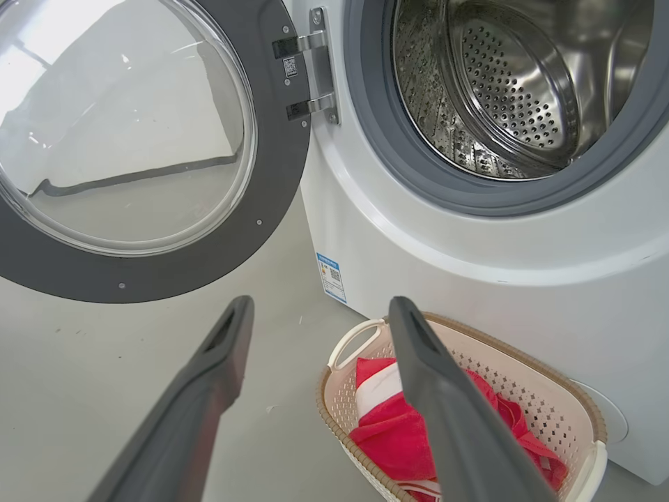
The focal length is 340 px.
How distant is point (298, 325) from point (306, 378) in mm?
132

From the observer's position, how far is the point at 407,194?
46.7cm

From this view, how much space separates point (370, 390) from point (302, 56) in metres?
0.425

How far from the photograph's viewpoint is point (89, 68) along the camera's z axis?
0.321 meters

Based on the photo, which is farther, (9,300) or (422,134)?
(9,300)

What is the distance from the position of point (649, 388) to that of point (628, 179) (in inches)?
8.19

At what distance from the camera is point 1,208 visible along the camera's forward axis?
12.85 inches

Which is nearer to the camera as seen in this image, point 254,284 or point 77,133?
point 77,133

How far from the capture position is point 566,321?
37.1 cm

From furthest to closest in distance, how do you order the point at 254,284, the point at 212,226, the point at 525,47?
the point at 254,284 → the point at 525,47 → the point at 212,226

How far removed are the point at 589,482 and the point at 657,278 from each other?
18.8 cm

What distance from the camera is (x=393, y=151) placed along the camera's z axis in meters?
0.447

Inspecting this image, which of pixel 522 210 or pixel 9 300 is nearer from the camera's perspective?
pixel 522 210

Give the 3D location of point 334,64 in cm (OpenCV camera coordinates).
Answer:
(-0.1, -23.7, 43.5)

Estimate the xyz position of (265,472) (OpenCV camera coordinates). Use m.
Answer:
(-0.099, 0.320, 0.486)

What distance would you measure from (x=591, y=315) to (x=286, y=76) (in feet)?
1.384

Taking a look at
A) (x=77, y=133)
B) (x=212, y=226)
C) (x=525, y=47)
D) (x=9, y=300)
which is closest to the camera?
(x=77, y=133)

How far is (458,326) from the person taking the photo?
48.0cm

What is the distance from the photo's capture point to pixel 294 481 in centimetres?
47.0

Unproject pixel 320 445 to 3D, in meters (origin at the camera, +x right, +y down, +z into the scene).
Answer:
(-0.020, 0.289, 0.508)

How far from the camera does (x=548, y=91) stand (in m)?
0.600

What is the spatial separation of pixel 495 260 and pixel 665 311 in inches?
6.08

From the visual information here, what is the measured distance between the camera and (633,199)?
11.54 inches
